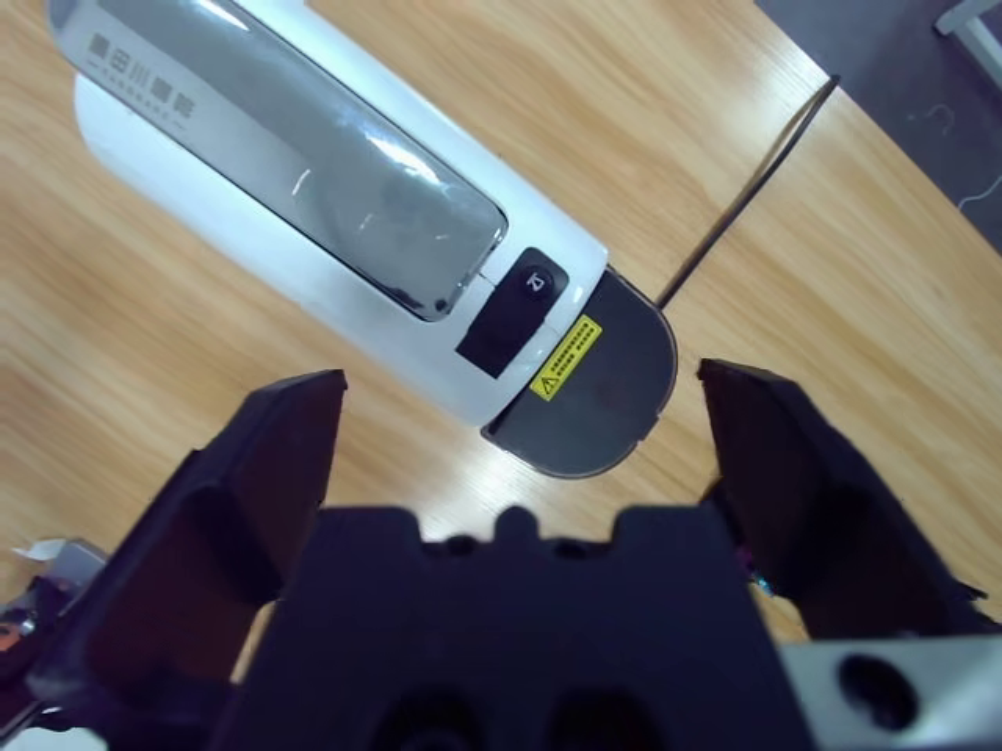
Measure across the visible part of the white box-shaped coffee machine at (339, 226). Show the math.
Physical size: about 9.3 cm
Edges: (289, 296), (429, 104)
Apparent size = sqrt((429 - 289)^2 + (296 - 104)^2) = 238 px
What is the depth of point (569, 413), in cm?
23.3
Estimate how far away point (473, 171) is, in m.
0.172
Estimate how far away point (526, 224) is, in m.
0.173
